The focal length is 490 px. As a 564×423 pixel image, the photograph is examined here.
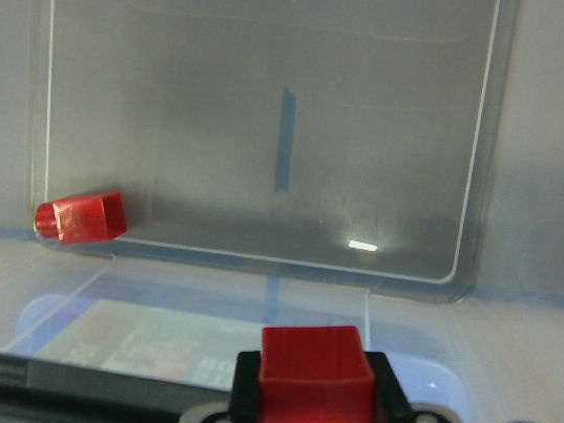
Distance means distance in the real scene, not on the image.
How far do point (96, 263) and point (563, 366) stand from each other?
34.4 cm

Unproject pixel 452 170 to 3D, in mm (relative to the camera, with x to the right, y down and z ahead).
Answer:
(116, -28, 330)

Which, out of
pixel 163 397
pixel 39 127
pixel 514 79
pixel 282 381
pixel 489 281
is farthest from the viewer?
pixel 39 127

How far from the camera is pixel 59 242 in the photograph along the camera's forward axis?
367mm

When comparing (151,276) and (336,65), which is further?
(151,276)

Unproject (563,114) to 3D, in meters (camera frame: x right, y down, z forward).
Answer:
(0.181, -0.062, 0.311)

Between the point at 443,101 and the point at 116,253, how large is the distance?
25.9 cm

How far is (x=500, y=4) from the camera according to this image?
309 mm

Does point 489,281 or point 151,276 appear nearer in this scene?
point 489,281

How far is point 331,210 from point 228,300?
10.0cm

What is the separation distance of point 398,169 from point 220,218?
0.131 m

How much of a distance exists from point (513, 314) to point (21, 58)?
15.47 inches

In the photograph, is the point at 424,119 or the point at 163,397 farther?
the point at 424,119

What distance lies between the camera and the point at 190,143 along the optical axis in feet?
1.137

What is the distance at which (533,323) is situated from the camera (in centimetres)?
33.5

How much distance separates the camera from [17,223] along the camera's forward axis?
373 mm

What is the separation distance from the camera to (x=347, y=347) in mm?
151

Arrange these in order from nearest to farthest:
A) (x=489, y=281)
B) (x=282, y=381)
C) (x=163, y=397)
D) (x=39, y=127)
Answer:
(x=282, y=381) < (x=163, y=397) < (x=489, y=281) < (x=39, y=127)

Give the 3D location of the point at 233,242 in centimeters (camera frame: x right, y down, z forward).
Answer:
(-3.5, 2.3, 35.5)

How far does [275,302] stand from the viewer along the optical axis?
1.154 ft

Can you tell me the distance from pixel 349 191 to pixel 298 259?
0.061 metres

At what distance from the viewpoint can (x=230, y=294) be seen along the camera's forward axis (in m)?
0.356

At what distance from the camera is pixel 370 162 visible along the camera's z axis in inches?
13.19
